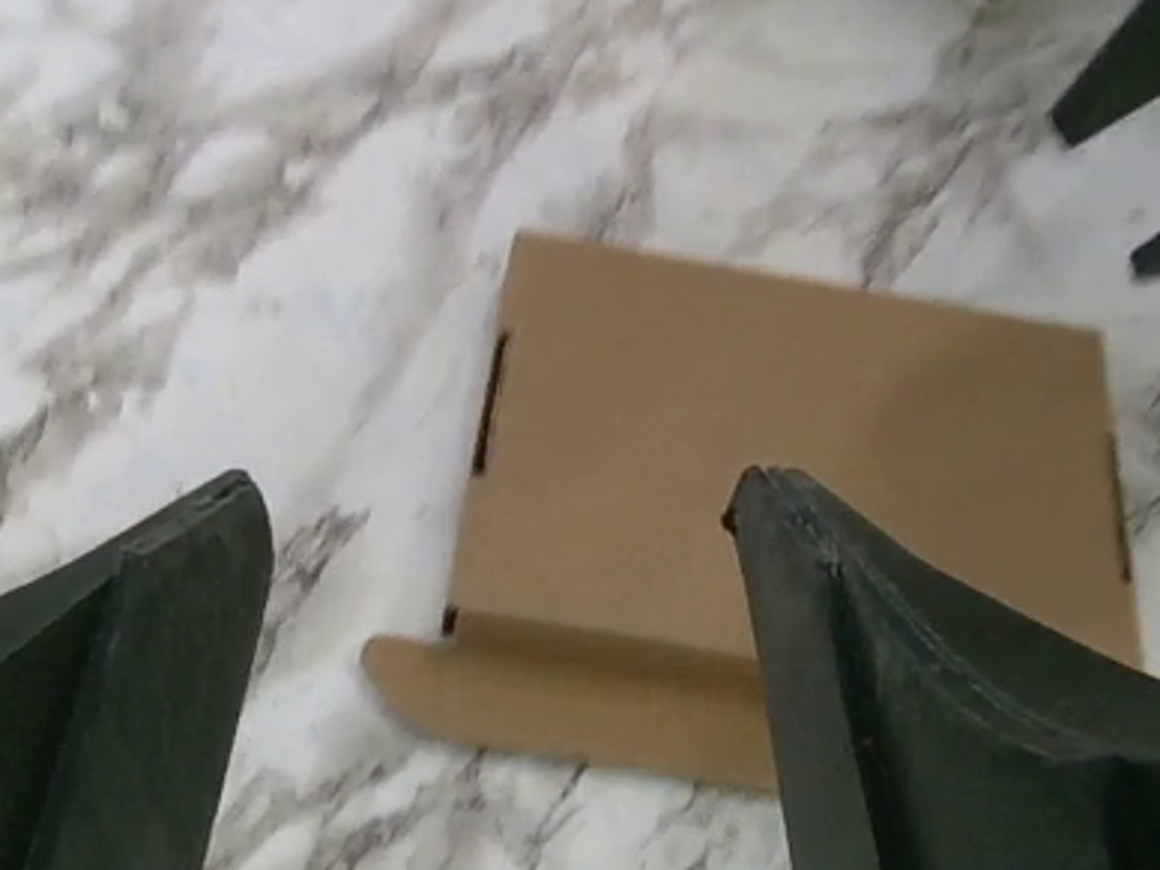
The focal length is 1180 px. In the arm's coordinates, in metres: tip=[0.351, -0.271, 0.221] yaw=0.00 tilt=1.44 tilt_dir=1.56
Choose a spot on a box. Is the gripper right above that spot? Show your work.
Box: at (653, 378)
Going straight down, the gripper lands at: (455, 817)
Offset right in the picture ≈ 0.056 m
Offset up in the picture ≈ 0.123 m
Picture right, in the arm's axes = (cos(yaw), sin(yaw)) = (cos(0.00), sin(0.00)) = (1.000, 0.000)
Picture up, in the arm's axes = (-sin(yaw), cos(yaw)) = (0.000, 1.000)
Move = offset right * picture right + offset up * picture up = 0.056 * (1.000, 0.000) + 0.123 * (0.000, 1.000) = (0.056, 0.123) m
Goal = tip + move = (0.351, -0.271) + (0.056, 0.123) = (0.407, -0.148) m
Distance to move = sqrt(0.056^2 + 0.123^2) = 0.135 m
Lined up (within 0.02 m)? 0.135 >= 0.02, so no
